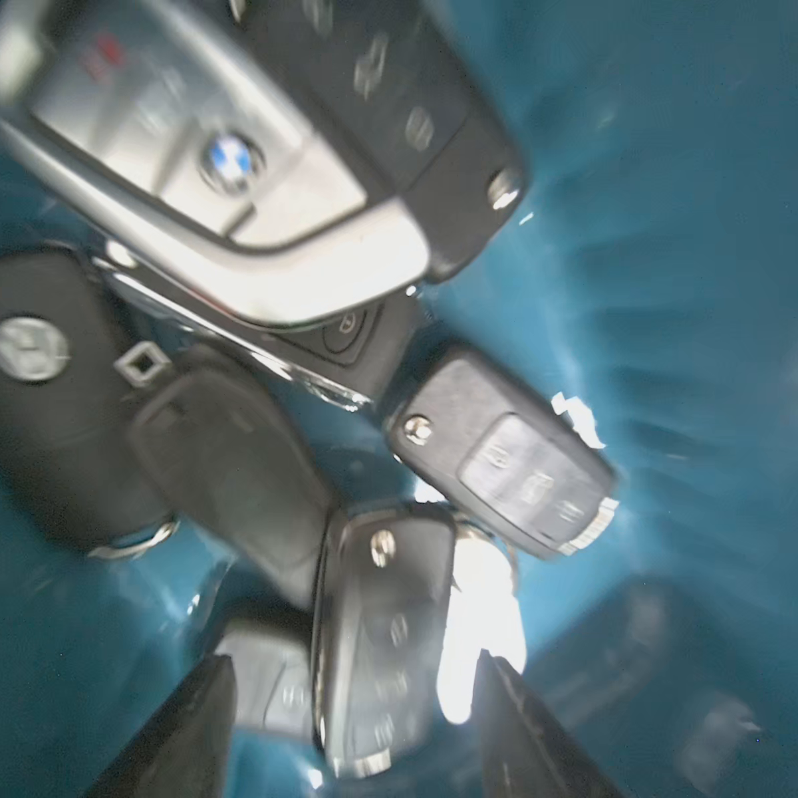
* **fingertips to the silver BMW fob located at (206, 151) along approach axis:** 2.4 cm
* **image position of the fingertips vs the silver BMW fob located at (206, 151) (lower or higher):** lower
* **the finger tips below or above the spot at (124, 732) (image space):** above
